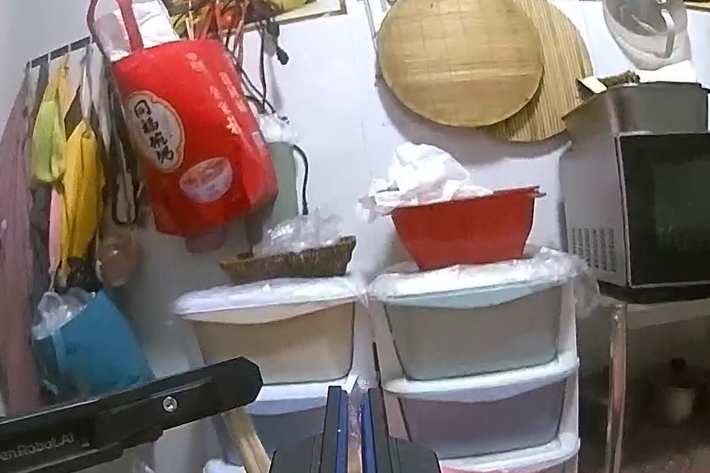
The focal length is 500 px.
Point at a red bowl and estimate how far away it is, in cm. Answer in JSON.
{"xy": [463, 229], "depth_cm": 80.3}
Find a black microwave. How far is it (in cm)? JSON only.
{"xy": [691, 206], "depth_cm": 67.9}
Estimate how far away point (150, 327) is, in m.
1.185
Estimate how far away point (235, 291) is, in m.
0.849
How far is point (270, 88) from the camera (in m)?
1.111
